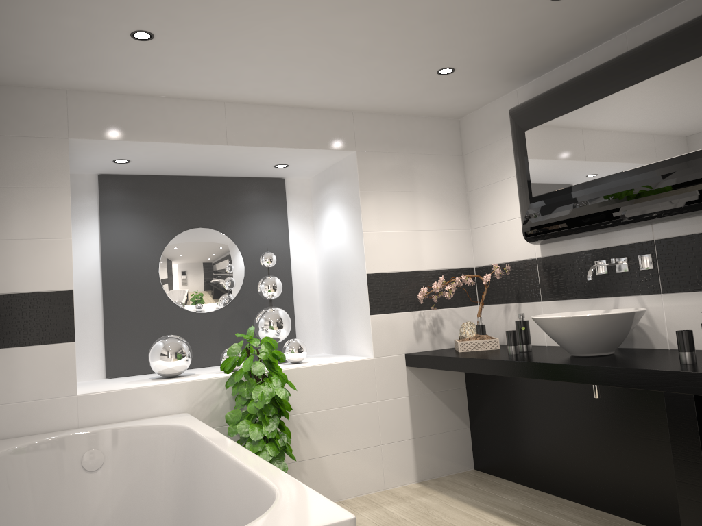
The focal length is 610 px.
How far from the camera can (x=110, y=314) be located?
410 centimetres

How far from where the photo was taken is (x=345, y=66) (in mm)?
3404

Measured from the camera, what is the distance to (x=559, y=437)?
3.50m

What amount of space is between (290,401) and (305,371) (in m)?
0.20

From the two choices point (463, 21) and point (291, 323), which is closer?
point (463, 21)

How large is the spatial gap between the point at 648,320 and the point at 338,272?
2.10 meters

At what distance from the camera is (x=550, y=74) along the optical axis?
374 centimetres

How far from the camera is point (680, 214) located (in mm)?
2880

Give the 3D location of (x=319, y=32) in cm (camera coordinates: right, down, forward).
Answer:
(-15, -103, 296)

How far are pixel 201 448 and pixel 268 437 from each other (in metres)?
0.60

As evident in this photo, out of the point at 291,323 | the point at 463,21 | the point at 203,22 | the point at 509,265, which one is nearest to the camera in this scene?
the point at 203,22

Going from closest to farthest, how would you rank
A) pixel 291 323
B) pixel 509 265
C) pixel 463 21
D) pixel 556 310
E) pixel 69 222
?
pixel 463 21, pixel 69 222, pixel 556 310, pixel 509 265, pixel 291 323

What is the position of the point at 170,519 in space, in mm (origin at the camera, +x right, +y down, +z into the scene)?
(-882, 1352, 2968)

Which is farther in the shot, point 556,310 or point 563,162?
point 556,310

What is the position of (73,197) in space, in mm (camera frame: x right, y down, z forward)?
(-1884, -308, 4118)

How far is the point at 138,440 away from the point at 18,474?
0.55m

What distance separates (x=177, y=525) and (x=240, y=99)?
7.93 ft

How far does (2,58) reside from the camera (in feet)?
9.70

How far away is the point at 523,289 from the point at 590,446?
108 centimetres

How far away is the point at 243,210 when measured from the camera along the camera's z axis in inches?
181

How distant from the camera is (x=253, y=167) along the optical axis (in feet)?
14.3

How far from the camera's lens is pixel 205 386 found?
3509mm
